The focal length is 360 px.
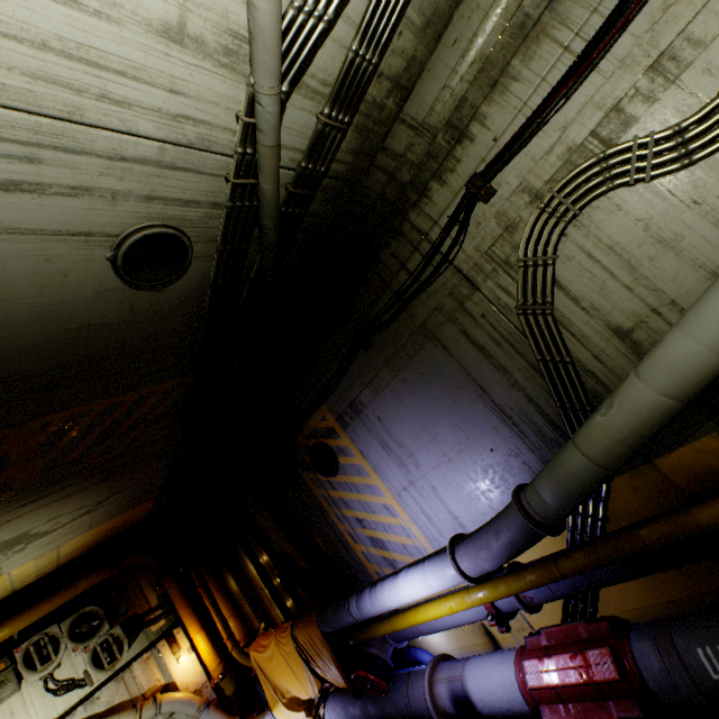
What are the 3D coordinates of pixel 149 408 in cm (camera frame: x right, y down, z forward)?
(-369, 86, 634)

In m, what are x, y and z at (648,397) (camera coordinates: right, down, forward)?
(2.53, 0.33, 3.15)

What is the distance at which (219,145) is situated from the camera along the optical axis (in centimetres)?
348

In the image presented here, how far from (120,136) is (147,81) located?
0.48 metres

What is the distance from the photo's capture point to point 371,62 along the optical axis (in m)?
3.71

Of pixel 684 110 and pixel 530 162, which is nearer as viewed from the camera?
pixel 684 110

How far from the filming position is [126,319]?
174 inches

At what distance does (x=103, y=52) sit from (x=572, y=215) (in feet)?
14.8

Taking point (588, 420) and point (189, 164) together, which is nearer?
point (189, 164)

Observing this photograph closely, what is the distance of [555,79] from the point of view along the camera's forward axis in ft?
13.0

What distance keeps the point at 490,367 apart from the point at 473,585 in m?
3.11

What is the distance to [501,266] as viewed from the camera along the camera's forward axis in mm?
4770

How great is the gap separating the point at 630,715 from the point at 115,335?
7.15 meters

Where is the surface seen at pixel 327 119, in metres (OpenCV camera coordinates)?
(-0.35, -2.59, 3.88)

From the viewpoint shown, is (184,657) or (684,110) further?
(184,657)

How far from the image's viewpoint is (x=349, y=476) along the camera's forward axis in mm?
7578

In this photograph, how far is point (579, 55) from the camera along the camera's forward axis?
372 centimetres

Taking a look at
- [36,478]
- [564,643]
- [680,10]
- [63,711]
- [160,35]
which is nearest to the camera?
[160,35]

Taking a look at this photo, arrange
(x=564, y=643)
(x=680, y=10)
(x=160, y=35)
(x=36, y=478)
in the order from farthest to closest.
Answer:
(x=36, y=478) > (x=564, y=643) > (x=680, y=10) > (x=160, y=35)

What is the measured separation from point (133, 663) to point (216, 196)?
11.7 metres

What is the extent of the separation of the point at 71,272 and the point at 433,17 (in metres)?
4.62

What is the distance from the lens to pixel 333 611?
23.2 ft

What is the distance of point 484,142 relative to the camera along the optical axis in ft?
14.9
